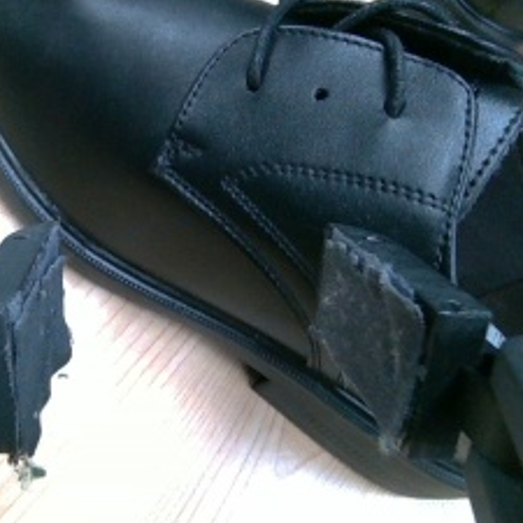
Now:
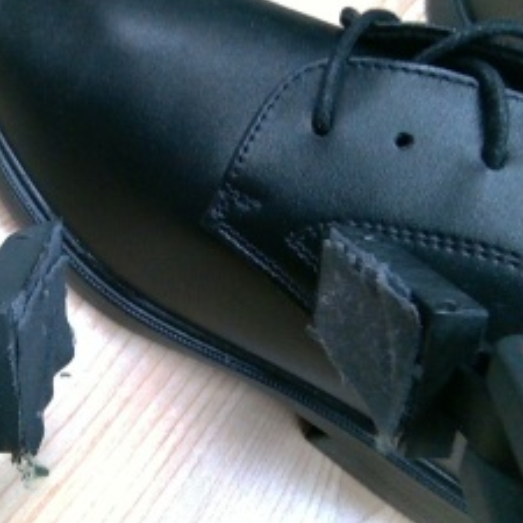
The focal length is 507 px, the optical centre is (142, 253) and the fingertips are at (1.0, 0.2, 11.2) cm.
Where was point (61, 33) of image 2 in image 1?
[34, 5]
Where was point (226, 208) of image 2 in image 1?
[172, 155]
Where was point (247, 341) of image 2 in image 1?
[198, 289]
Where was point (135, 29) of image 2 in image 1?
[100, 2]
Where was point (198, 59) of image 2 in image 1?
[153, 28]
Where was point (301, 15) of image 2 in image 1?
out of view
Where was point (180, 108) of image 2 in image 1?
[135, 70]
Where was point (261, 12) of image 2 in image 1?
out of view
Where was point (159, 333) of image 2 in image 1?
[117, 282]
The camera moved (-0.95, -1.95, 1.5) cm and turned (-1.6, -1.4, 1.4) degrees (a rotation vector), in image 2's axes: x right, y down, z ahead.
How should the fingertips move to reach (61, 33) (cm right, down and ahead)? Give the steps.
Match in image 1: (34, 5)
Lens distortion: small
Without the rotation = (34, 5) rotated by (1.6, 1.4, -1.4) degrees = (39, -9)
Parallax in y = -9 - 33 = -42 px
Pixels from centre = -9 - 253 = -262 px
Depth = (focal length * move down - pixels from centre * move ahead) / parallax = (507 * (-1.95) - (-262) * 1.5) / (-42) = (-988.65 - (-393)) / (-42) = -595.65 / (-42) = 14.2 cm
Right of the camera = (x - centre x) * depth / focal length = (61 - 142) * 14.2 / 507 = -2.3 cm
Down from the camera = (y - centre y) * depth / focal length = (33 - 253) * 14.2 / 507 = -6.2 cm
Offset = (right, down, depth) - fingertips = (-2.3, -6.2, 14.2) - (1.0, 0.2, 11.2) = (-3.3, -6.4, 3.0) cm
If I closed now, would that point be between the fingertips? no
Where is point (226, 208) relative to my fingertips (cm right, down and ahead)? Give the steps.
Match in image 1: (172, 155)
Lens distortion: small
Without the rotation = (172, 155) rotated by (1.6, 1.4, -1.4) degrees = (182, 139)
Parallax in y = 139 - 208 = -69 px
Pixels from centre = 139 - 253 = -114 px
Depth = (focal length * move down - pixels from centre * move ahead) / parallax = (507 * (-1.95) - (-114) * 1.5) / (-69) = (-988.65 - (-171)) / (-69) = -817.65 / (-69) = 11.8 cm
Right of the camera = (x - centre x) * depth / focal length = (226 - 142) * 11.8 / 507 = 2.0 cm
Down from the camera = (y - centre y) * depth / focal length = (208 - 253) * 11.8 / 507 = -1.0 cm
Offset = (right, down, depth) - fingertips = (2.0, -1.0, 11.8) - (1.0, 0.2, 11.2) = (1.0, -1.2, 0.6) cm
If I closed now, would that point be between the fingertips? maybe
